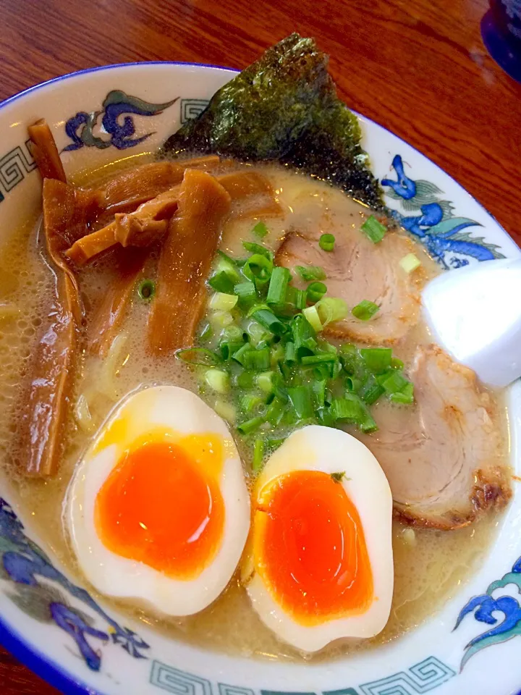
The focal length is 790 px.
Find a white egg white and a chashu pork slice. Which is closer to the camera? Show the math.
White egg white: pixel (100, 466), depth ≈ 18.7 cm
Chashu pork slice: pixel (442, 447), depth ≈ 22.2 cm
Depths: 18.7 < 22.2
Closer to the camera: white egg white
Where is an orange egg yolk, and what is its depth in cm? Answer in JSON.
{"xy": [311, 549], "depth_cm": 18.9}
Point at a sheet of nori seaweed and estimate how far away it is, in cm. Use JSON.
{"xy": [284, 120], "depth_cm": 24.4}
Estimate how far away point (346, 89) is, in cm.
27.4
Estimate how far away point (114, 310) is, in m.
0.214
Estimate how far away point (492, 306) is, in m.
0.224
